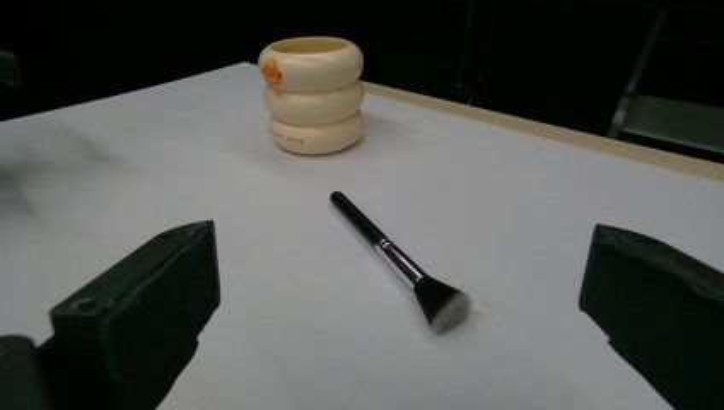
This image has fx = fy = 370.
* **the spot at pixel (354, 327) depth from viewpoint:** 209 mm
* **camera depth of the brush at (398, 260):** 238 mm
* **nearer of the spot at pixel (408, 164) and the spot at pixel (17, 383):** The spot at pixel (17, 383)
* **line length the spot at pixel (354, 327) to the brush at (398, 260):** 52 mm
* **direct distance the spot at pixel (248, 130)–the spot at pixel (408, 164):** 202 mm
